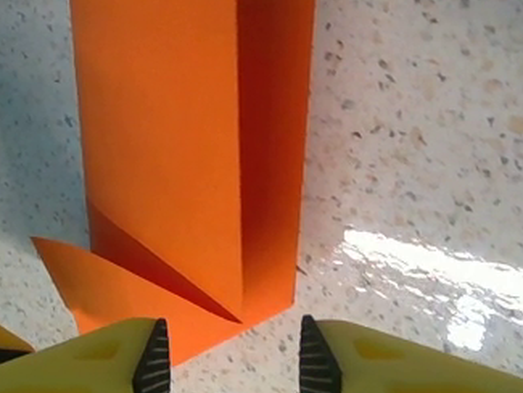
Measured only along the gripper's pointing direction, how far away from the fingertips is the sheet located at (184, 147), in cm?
Approx. 8.4 centimetres.

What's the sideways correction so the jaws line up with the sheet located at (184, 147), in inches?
Left: 0.5 inches.

